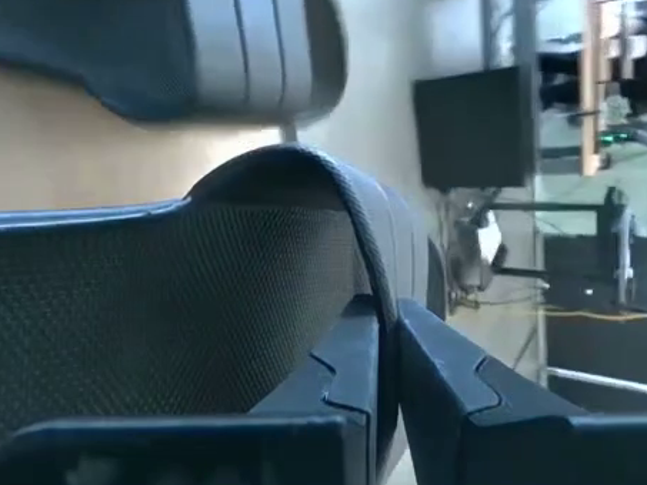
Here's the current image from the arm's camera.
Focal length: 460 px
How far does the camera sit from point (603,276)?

9.6 ft

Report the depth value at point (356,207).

0.3 ft

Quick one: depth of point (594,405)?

13.5 ft

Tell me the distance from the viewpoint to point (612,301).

9.5 ft

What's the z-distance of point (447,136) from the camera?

7.9 ft

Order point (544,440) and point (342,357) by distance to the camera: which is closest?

point (544,440)

